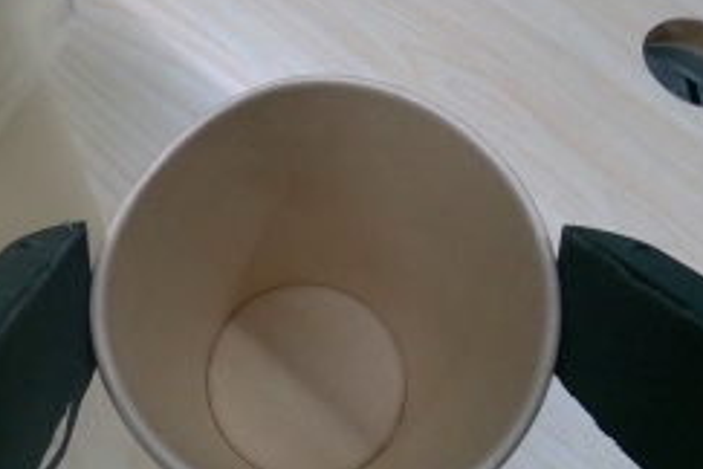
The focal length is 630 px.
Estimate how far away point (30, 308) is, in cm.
7.3
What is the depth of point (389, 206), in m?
0.128
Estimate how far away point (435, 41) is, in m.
0.270
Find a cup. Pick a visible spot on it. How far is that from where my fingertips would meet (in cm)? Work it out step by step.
Where the fingertips would meet: pixel (314, 253), depth: about 11.2 cm
Cup: pixel (328, 296), depth: about 17.6 cm
Ahead = object depth - fingertip depth = 17.6 - 11.2 = 6.4 cm
Right of the fingertips: about 0.9 cm
Down from the fingertips: about 1.6 cm
Distance = sqrt(ahead^2 + right^2 + down^2) = sqrt(6.4^2 + 0.9^2 + 1.6^2) = 6.7 cm
